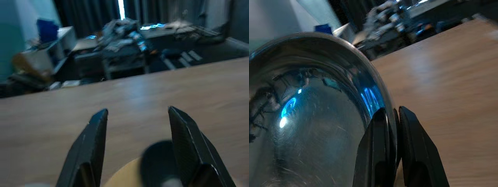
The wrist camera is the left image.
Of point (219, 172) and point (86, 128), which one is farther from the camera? point (86, 128)
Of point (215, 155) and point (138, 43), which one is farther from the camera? point (138, 43)
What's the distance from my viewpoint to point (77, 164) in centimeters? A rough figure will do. 6
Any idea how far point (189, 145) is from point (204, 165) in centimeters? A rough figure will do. 1
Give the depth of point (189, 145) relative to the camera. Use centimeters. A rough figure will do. 7
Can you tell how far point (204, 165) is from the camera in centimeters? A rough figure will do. 6
